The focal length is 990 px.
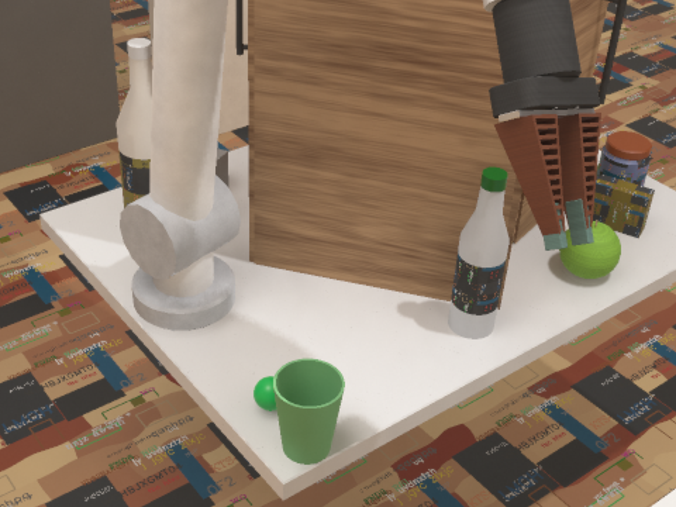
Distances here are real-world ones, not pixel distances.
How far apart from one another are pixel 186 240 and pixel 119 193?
37.0cm

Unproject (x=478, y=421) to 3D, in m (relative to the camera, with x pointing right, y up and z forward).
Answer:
(0.280, -0.337, 1.999)

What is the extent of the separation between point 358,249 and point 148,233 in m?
0.29

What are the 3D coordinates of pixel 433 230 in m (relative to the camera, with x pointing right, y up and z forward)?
(0.123, 0.030, 1.283)

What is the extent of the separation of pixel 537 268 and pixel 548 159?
0.58 m

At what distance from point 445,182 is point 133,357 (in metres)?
1.08

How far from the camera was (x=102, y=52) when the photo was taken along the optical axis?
8.768ft

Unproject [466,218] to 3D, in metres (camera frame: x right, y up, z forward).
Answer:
(0.163, 0.044, 1.260)

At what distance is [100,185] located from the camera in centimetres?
264.1

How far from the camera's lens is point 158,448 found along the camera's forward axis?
6.228 ft

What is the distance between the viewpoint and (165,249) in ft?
3.91

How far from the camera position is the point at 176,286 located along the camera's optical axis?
1.26 meters

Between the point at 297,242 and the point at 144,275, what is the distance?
0.21 meters

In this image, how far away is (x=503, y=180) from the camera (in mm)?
1161

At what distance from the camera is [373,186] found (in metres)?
1.27

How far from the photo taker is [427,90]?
117.3 centimetres

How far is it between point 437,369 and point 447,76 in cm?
35.8

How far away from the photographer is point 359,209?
1292 millimetres
